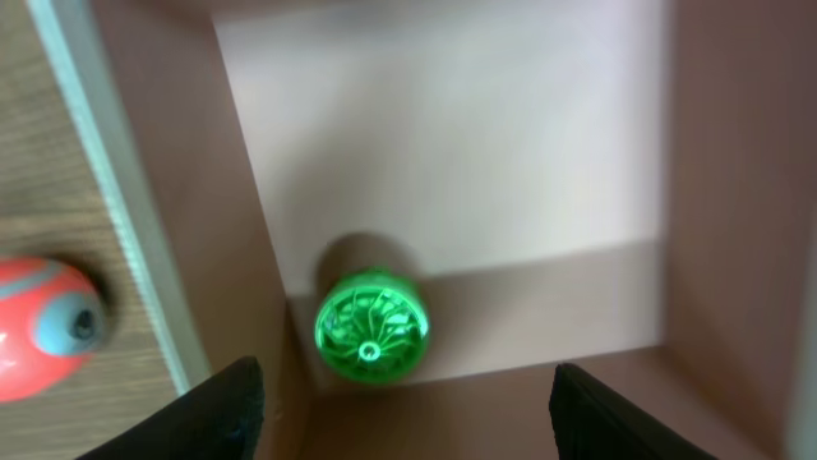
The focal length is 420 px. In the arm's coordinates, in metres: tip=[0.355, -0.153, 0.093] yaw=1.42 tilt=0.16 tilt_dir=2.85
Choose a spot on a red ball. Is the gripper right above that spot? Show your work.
Red ball: at (52, 314)
Going straight down, the gripper lands at: (403, 238)
Offset right in the image ~ -0.139 m
Offset up in the image ~ -0.020 m
Image right, in the arm's axes = (cos(yaw), sin(yaw)) = (cos(1.42), sin(1.42)) = (0.150, 0.989)
Image up, in the arm's axes = (-sin(yaw), cos(yaw)) = (-0.989, 0.150)
Move = offset right * image right + offset up * image up = -0.139 * (0.150, 0.989) + (-0.020) * (-0.989, 0.150) = (-0.001, -0.140) m
Goal = tip + move = (0.355, -0.153) + (-0.001, -0.140) = (0.354, -0.293) m
Distance to move = sqrt((-0.001)**2 + (-0.140)**2) = 0.140 m
Lined up (within 0.02 m)? 0.140 >= 0.02, so no
